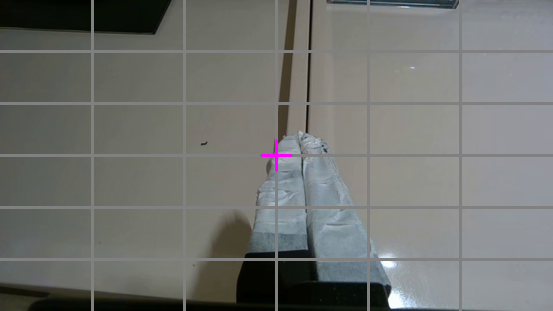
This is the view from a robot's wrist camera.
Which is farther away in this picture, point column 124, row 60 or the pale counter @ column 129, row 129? point column 124, row 60
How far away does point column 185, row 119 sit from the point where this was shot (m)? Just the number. 0.265
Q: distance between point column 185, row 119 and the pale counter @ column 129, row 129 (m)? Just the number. 0.052
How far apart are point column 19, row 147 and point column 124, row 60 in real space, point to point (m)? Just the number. 0.130
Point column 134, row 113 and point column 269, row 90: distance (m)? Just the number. 0.134
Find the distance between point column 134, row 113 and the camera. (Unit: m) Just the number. 0.270
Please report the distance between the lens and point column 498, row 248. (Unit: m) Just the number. 0.202
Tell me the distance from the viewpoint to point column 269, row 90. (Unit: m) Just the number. 0.280
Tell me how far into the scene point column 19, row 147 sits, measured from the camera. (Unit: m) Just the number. 0.253
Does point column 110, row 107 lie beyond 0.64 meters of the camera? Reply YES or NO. NO
